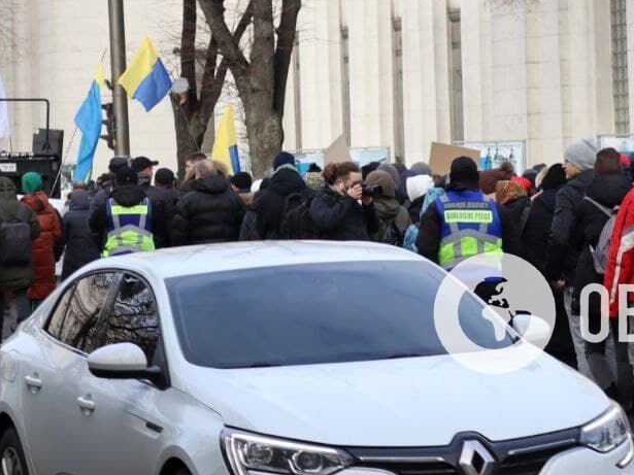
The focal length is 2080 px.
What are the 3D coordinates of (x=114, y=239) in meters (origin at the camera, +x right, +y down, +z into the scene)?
(-1.95, 0.02, 20.06)

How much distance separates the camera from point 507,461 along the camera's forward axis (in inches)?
291

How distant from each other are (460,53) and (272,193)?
2768 cm

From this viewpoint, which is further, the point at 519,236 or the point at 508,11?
the point at 508,11

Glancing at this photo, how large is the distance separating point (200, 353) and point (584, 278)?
21.6 feet

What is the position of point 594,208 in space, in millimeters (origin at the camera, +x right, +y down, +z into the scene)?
(1908, -199, 14271)

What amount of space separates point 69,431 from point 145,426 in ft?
3.00

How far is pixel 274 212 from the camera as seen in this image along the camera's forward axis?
18021mm

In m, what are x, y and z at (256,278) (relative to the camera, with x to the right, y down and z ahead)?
(-0.25, 0.17, 8.71)

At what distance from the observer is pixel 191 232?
1919 centimetres

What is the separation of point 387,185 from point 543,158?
2083 cm

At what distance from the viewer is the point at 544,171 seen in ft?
55.6

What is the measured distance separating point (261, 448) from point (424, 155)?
38.9 metres

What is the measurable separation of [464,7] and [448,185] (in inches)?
1055

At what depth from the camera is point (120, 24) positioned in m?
28.5

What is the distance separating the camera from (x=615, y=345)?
14455mm

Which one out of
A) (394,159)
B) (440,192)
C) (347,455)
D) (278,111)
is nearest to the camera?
(347,455)

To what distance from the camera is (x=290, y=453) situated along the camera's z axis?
24.2 ft

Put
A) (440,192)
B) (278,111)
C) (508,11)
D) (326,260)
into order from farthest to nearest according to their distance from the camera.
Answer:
(508,11) > (278,111) > (440,192) > (326,260)

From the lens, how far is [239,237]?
1901cm

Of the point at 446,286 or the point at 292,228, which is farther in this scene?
the point at 292,228

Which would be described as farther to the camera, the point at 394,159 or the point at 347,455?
the point at 394,159

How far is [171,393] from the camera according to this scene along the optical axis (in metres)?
8.01
